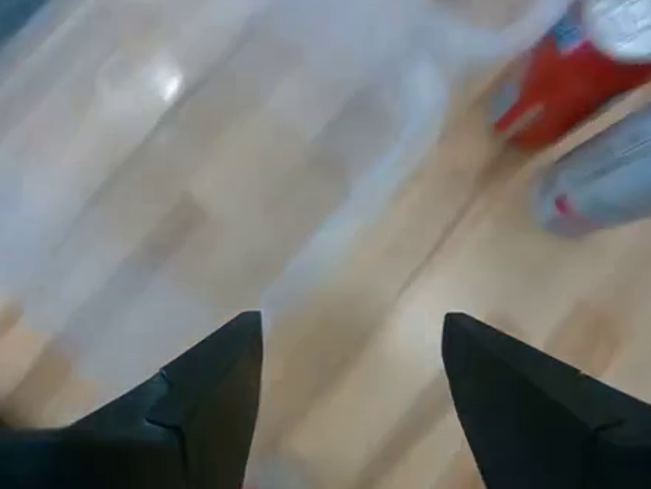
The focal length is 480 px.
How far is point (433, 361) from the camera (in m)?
0.331
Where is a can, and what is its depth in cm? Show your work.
Pixel: (626, 24)
Edges: (556, 23), (623, 90)
Span in the image = √((623 − 556)² + (90 − 23)²) = 95 px
Physical span ≈ 4.8 cm
Distance from the camera = focal length × physical span ÷ span in the image = 480 × 4.8 ÷ 95 = 24.3 cm
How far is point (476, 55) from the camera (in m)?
0.358
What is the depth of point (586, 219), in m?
0.298
